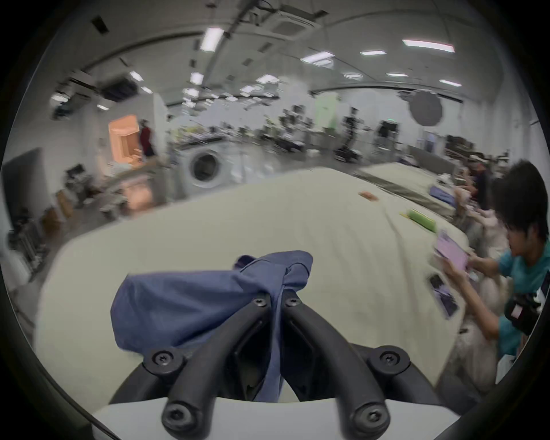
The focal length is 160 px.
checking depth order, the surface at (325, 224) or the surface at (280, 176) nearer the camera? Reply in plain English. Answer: The surface at (325, 224) is closer.
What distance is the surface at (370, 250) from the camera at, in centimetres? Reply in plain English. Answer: 43.7 centimetres.
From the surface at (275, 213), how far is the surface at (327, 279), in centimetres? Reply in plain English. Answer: Best guess: 32.9 centimetres.
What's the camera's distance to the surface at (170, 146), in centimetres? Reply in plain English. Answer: 147.8 centimetres.
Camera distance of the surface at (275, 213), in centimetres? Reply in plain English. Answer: About 61.7 centimetres from the camera.
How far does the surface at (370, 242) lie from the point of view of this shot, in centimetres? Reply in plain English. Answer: Maybe 46.7 centimetres.
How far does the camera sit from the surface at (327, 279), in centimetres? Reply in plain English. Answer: Close to 36.6 centimetres.
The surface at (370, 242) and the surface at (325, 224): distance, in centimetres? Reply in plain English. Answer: Best guess: 17.0 centimetres.
